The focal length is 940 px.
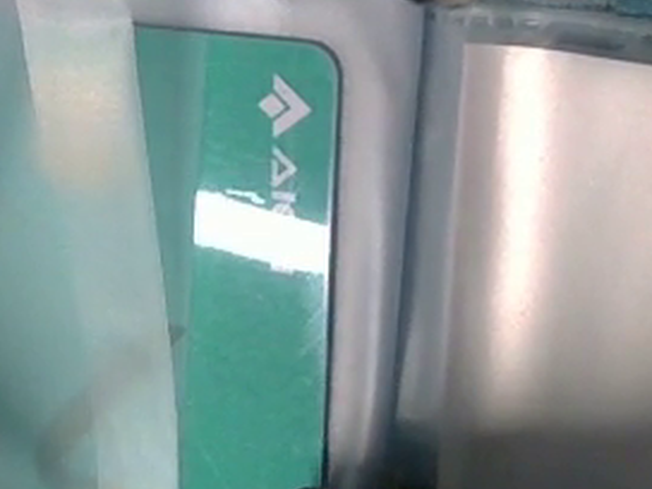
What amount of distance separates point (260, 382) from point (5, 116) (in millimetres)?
38

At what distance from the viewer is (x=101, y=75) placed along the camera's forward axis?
91 millimetres

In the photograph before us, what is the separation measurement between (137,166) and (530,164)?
0.123 ft

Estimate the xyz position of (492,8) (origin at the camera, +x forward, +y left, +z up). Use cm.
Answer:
(7.8, -1.4, 2.0)

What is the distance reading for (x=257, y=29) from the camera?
0.273ft

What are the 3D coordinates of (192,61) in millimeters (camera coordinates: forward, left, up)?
(86, 12, 17)

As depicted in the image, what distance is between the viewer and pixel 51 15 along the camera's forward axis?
92 millimetres

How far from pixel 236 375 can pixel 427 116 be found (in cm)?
3.2

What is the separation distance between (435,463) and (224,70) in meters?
0.04

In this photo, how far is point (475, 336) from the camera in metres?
0.09

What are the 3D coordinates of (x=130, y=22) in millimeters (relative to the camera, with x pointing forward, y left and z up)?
(88, 18, 21)

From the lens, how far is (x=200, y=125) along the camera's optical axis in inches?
3.43

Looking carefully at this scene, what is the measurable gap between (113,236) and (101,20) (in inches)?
0.83

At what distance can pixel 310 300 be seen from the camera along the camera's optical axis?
8.8cm

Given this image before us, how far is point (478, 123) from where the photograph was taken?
8.0 cm

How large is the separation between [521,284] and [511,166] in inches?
0.41

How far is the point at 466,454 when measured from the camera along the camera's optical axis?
0.09m

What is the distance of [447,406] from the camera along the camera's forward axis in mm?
88
